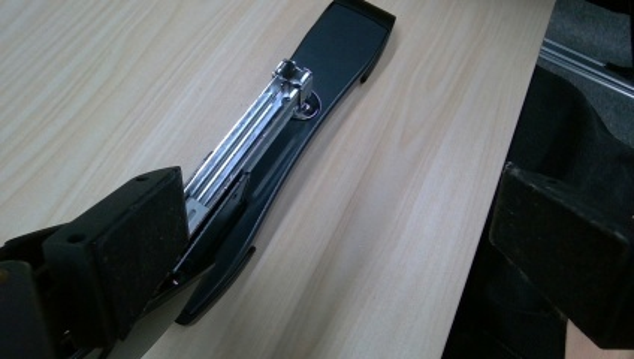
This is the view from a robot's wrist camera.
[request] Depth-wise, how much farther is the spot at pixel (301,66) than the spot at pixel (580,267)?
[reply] Approximately 13.8 cm.
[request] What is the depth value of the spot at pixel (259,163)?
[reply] Approximately 18.3 cm.
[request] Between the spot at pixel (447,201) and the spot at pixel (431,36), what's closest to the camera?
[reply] The spot at pixel (447,201).
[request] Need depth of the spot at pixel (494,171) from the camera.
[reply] Approximately 20.8 cm.
